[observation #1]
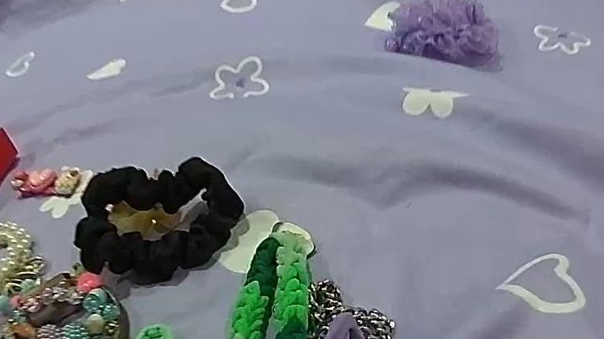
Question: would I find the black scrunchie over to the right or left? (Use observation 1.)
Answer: left

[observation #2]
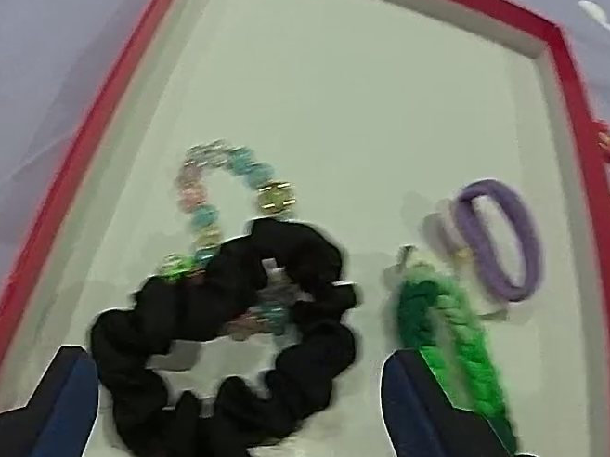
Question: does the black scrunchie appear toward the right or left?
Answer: left

